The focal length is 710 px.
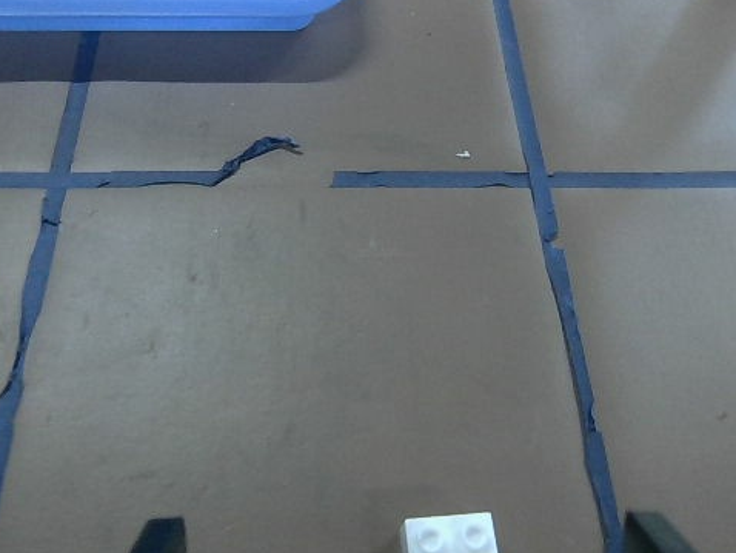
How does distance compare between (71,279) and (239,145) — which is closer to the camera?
(71,279)

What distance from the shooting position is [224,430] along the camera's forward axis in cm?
29.0

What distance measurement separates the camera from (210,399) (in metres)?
0.30

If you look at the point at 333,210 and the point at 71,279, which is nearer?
the point at 71,279

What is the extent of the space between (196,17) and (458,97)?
146mm

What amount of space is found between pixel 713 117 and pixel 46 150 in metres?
0.36

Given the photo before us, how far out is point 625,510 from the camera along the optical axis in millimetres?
284

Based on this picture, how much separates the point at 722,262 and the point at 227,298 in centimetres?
23.7

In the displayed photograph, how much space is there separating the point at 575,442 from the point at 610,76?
0.22m

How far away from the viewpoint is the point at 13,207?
338 millimetres

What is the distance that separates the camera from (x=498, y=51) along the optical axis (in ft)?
1.35

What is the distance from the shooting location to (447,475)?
28.7cm

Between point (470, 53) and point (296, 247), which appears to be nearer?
point (296, 247)

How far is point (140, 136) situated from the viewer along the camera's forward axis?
1.194 ft

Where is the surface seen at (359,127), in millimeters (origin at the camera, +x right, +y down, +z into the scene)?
(-5, -79, 376)

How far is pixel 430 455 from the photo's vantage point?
29.1 cm

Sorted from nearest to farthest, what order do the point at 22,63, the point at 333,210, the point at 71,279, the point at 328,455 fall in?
the point at 328,455
the point at 71,279
the point at 333,210
the point at 22,63

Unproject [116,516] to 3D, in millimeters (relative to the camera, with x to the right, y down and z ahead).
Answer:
(-96, 92, 270)

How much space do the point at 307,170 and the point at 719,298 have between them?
0.21m

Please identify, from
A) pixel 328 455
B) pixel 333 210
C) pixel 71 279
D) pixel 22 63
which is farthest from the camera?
pixel 22 63

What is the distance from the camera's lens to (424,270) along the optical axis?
1.098 ft

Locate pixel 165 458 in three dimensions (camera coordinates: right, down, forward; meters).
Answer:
(-0.081, 0.072, 0.283)

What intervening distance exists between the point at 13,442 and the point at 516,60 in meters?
0.32
